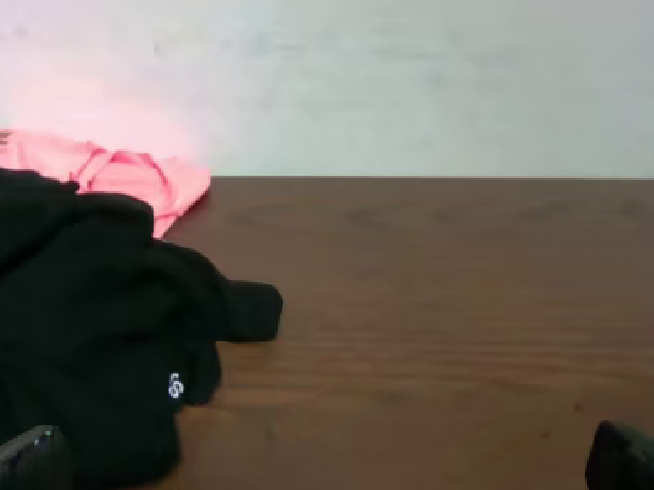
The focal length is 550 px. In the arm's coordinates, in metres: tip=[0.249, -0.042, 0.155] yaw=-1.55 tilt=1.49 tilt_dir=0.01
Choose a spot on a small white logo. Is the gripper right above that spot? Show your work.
Small white logo: pixel (176, 386)
Going straight down, the gripper lands: below the picture
Error right in the picture ≈ -0.065 m
Error up in the picture ≈ 0.158 m
Picture right, in the arm's axes = (cos(yaw), sin(yaw)) = (cos(-1.55), sin(-1.55)) = (0.021, -1.000)
Picture up, in the arm's axes = (-sin(yaw), cos(yaw)) = (1.000, 0.021)
Move = error right · picture right + error up · picture up = -0.065 · (0.021, -1.000) + 0.158 · (1.000, 0.021) = (0.157, 0.068) m
Target = tip + move = (0.249, -0.042) + (0.157, 0.068) = (0.406, 0.026) m
Length of the move = √(0.157² + 0.068²) = 0.171 m
Lined up (within 0.02 m)? 0.171 ≥ 0.02, so no
